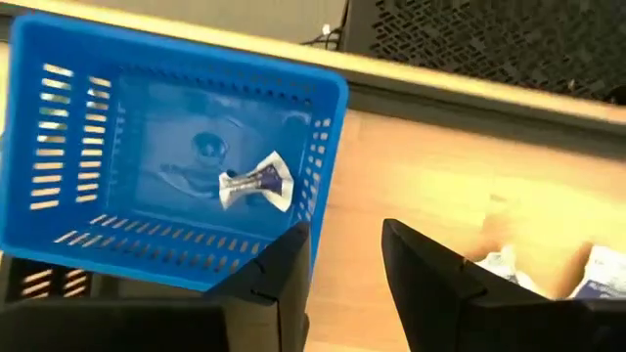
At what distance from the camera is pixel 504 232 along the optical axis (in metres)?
0.205

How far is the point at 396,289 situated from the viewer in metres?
0.090

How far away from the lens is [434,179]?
0.202 metres

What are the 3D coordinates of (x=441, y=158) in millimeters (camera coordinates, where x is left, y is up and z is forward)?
(-80, 12, 200)

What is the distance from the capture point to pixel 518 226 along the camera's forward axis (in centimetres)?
20.5

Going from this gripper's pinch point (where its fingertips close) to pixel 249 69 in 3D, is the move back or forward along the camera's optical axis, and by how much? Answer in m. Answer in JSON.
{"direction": "forward", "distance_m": 0.042}

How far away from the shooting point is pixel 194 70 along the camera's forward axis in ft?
0.546

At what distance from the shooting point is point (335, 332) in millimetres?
213

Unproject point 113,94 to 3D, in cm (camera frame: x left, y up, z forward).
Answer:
(12.2, 5.1, 19.1)

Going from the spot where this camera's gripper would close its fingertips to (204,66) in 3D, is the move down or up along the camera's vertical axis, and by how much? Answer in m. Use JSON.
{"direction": "up", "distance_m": 0.074}

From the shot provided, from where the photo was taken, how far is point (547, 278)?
209 mm

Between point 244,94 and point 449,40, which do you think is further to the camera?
point 449,40

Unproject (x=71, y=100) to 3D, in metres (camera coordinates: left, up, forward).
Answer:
(0.130, 0.041, 0.167)

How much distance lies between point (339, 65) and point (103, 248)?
0.164 m

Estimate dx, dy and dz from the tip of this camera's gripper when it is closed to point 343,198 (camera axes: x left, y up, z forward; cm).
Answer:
(-0.8, 0.5, 9.4)

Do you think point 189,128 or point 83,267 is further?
point 189,128

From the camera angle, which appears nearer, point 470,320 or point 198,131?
point 470,320

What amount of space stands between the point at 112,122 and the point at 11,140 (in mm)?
55

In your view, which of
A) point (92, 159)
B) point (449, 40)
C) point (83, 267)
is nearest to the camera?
point (83, 267)

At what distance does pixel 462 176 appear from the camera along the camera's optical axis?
201 millimetres

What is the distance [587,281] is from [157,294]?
0.287 meters

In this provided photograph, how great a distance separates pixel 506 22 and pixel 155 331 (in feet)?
1.929

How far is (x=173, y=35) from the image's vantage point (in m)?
0.189

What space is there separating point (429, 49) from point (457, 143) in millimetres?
334

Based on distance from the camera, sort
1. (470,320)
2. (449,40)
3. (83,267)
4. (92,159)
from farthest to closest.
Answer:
(449,40), (92,159), (83,267), (470,320)

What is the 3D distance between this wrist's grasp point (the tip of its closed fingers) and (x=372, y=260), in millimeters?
108

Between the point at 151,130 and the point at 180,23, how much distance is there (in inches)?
2.66
